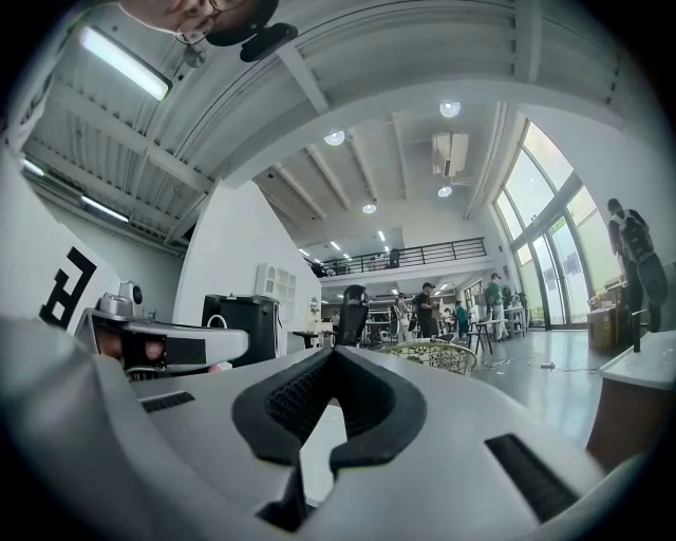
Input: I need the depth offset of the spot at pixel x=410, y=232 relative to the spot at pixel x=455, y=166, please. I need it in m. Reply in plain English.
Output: Just about 2.24 m.
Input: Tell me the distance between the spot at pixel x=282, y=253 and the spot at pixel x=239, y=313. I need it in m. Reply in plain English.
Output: Looks like 2.57 m.
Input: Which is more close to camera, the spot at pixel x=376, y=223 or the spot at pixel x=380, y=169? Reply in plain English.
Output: The spot at pixel x=380, y=169 is closer to the camera.
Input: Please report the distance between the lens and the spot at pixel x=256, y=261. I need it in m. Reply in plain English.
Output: Approximately 3.02 m.
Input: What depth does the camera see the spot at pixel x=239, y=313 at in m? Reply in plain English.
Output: It's roughly 1.42 m from the lens.
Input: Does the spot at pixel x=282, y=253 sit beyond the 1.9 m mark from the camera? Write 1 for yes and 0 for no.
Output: 1
